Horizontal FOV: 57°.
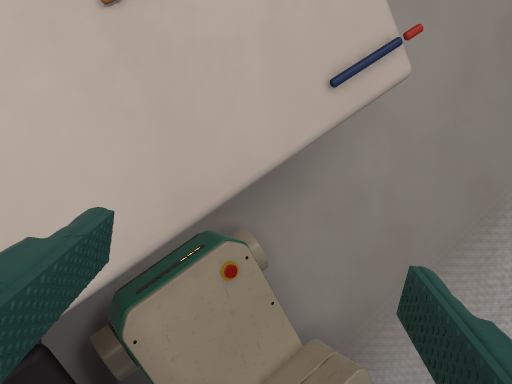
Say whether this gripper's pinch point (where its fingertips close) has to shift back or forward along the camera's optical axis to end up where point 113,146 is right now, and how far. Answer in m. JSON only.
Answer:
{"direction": "forward", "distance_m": 0.264}

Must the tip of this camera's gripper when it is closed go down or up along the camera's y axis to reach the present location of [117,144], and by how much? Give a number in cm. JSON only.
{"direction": "up", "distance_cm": 7.9}

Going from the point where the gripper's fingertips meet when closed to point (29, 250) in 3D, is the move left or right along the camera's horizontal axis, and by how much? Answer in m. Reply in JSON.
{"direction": "left", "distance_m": 0.071}

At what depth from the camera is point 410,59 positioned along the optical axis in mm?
1619

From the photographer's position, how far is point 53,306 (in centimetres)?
14.8

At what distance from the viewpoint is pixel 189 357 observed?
3.591ft

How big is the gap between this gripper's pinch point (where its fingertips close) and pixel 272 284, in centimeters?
126.1

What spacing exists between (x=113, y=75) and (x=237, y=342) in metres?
0.843

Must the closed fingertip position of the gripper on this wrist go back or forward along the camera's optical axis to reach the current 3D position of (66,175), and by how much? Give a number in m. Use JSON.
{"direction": "forward", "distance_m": 0.247}

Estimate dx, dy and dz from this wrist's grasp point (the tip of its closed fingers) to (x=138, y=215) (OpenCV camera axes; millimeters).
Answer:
(-123, -7, 282)

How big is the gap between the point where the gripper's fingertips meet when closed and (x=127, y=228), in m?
0.308

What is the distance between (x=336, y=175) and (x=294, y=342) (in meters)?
0.554

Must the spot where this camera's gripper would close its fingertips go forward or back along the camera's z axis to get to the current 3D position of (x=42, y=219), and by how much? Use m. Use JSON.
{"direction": "forward", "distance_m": 0.240}

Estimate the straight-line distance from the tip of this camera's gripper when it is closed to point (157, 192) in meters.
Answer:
0.309

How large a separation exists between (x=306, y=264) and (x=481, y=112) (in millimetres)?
939

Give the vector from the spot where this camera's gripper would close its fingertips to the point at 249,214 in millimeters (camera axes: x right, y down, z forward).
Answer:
(-20, 35, 1177)

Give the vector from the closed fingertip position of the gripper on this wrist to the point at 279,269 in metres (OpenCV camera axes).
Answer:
(0.071, 0.207, 1.241)

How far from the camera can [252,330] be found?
116.6 centimetres

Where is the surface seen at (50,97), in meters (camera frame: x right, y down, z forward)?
(-0.192, -0.088, 0.440)

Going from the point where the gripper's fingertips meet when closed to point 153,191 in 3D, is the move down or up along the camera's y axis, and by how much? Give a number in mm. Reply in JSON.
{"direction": "up", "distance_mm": 32}
